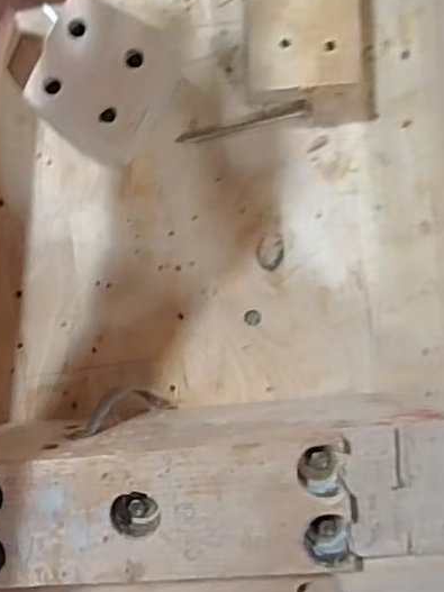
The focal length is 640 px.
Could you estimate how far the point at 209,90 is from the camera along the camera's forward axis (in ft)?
1.235

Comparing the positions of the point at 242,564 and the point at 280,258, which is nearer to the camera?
the point at 242,564

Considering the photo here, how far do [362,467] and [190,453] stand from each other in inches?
3.29

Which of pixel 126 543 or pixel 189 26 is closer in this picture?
pixel 126 543

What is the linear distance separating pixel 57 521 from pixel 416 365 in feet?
0.732

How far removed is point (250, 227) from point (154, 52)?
114 millimetres

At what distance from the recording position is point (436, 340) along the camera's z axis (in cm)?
39.2

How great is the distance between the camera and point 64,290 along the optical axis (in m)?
0.380

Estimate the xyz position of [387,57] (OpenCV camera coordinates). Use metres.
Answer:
(0.089, -0.133, 0.382)

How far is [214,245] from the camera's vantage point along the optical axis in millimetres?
383

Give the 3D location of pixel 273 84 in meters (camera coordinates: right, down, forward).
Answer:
(0.024, -0.110, 0.344)

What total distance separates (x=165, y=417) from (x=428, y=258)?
0.175 m

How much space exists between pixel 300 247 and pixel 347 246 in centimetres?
2.6

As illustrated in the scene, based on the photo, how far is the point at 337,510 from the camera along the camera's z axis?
0.307m

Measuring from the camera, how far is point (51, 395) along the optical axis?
15.11 inches

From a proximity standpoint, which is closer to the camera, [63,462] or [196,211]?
[63,462]

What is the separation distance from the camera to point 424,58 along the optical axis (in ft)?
1.252

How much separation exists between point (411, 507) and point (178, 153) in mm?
225

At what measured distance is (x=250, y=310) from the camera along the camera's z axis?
0.386 m

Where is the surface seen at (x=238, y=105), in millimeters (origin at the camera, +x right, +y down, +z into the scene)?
(7, -110, 377)

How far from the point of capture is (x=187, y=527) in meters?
0.306
